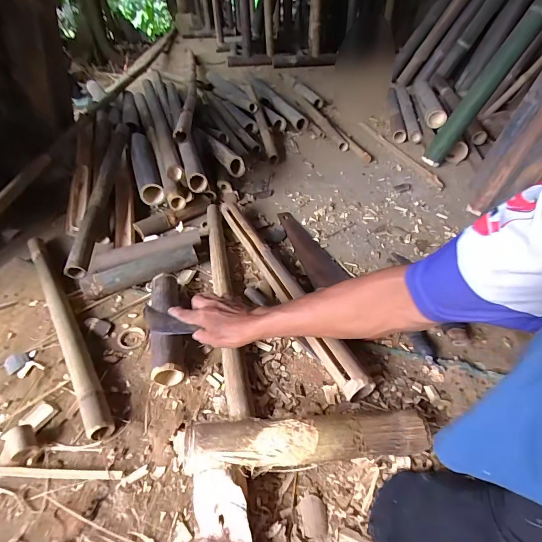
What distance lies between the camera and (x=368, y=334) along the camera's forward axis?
43.1 cm

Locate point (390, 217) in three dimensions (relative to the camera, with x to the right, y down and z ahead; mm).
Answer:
(347, -154, 977)

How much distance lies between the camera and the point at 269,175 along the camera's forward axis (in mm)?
1175

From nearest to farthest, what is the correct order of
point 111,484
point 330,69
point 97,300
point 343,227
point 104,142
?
point 111,484, point 97,300, point 343,227, point 104,142, point 330,69

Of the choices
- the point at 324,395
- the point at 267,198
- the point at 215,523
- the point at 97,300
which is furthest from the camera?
the point at 267,198

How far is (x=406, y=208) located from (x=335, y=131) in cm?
58.2

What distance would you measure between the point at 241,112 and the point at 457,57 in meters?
1.13

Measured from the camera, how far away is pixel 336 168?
3.984ft

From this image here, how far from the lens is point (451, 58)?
165.9cm

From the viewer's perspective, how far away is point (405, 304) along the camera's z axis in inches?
14.83

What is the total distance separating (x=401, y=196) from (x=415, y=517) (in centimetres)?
86.2

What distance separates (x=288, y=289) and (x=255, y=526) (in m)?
0.41

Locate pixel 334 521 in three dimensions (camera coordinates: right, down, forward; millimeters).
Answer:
(87, 342, 458)

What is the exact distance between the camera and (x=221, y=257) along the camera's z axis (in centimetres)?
79.7

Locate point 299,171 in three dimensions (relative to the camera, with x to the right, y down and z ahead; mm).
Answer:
(100, -354, 1197)

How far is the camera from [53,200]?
1.08 metres

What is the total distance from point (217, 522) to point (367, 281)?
368 millimetres

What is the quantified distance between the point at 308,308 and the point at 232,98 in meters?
1.43

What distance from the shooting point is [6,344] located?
2.256ft

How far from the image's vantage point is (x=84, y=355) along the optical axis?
62.3 cm

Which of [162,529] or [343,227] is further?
[343,227]

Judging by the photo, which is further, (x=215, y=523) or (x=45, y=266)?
(x=45, y=266)

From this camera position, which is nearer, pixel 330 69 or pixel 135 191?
pixel 135 191
